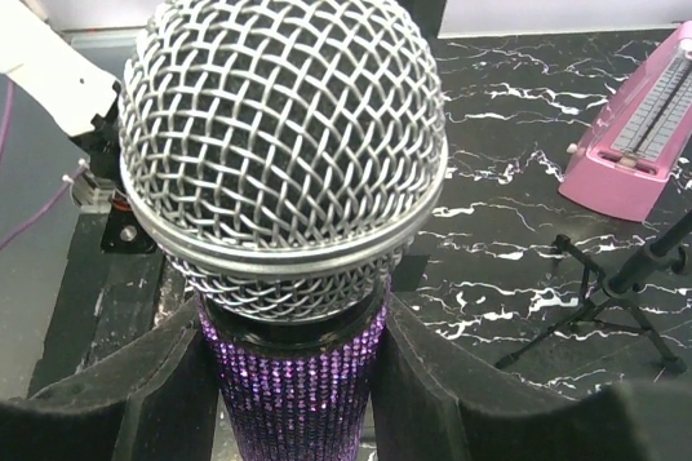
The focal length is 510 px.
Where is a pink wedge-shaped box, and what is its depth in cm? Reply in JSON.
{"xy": [625, 159], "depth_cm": 51.2}
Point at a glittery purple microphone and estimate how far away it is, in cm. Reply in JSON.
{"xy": [283, 131], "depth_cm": 6.6}
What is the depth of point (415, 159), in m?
0.074
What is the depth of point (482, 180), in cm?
60.1
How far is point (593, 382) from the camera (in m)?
0.478
